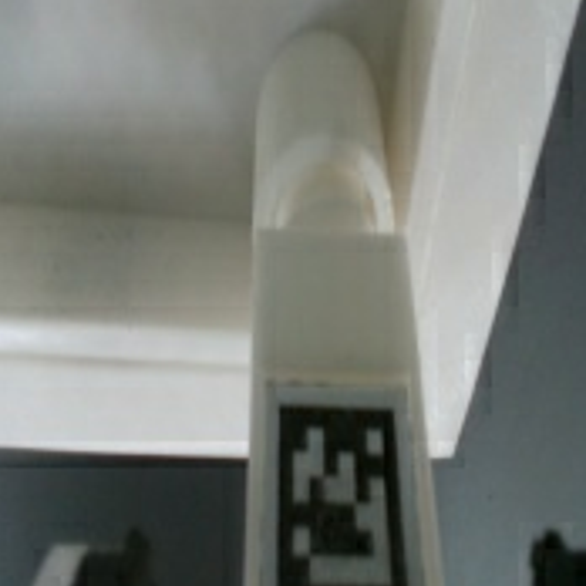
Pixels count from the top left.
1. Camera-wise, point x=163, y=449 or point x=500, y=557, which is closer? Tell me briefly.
Point x=163, y=449.
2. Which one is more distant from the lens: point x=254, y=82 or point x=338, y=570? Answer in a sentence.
The farther one is point x=254, y=82.
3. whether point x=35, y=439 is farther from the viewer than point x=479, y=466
no
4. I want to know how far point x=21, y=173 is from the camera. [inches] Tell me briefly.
About 5.8 in from the camera.
